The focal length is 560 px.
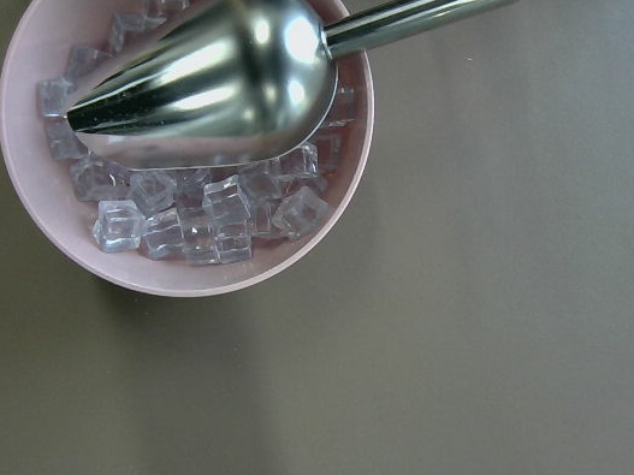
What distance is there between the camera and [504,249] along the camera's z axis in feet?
1.263

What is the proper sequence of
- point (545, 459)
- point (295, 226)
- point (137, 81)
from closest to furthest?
1. point (137, 81)
2. point (295, 226)
3. point (545, 459)

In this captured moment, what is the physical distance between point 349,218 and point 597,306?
182 millimetres

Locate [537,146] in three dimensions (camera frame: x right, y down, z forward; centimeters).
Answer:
(15.3, -6.3, 38.6)

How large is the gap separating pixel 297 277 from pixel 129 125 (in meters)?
0.152

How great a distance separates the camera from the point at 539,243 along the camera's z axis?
0.385 m

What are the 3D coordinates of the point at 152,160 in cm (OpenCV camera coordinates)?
(-9.3, -4.3, 31.5)

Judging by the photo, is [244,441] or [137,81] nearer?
[137,81]

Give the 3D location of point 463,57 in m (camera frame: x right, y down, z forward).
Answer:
(0.102, -0.125, 0.389)

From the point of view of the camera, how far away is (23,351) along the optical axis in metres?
0.389

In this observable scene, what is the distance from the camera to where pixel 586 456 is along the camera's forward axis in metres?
0.380

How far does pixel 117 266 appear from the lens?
0.310m

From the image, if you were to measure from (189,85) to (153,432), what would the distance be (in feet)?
0.791

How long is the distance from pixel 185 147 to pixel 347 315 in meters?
0.161

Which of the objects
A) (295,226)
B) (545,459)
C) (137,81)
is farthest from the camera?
(545,459)

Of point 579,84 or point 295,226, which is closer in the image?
point 295,226

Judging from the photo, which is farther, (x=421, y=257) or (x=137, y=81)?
(x=421, y=257)

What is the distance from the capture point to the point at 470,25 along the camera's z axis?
0.390 metres

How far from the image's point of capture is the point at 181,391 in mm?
387

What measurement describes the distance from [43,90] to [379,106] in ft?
0.692

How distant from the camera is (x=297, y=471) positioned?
1.258ft

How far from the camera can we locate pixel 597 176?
385 millimetres

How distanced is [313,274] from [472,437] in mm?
158
